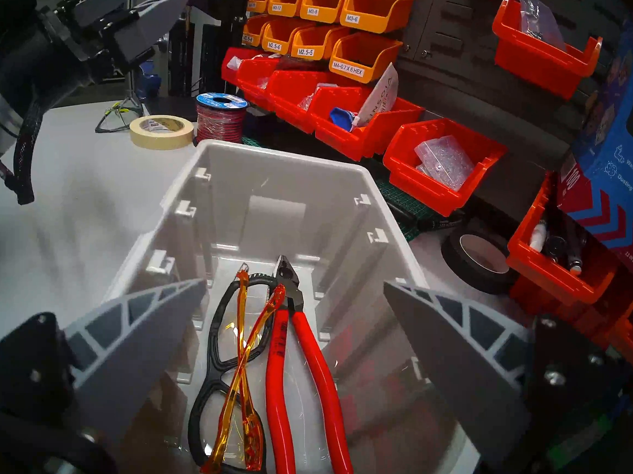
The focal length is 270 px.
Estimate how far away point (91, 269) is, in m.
0.238
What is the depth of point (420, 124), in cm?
31.5
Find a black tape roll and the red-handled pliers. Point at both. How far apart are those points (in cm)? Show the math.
Black tape roll: at (476, 259), depth ≈ 34.0 cm
Red-handled pliers: at (274, 401), depth ≈ 15.5 cm
Difference across the image ≈ 26.6 cm
Depth difference = 34.0 − 15.5 = 18.5 cm
Distance = √(difference across the image² + depth difference²) = √(26.6² + 18.5²) = 32.4 cm
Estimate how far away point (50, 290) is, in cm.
20.7
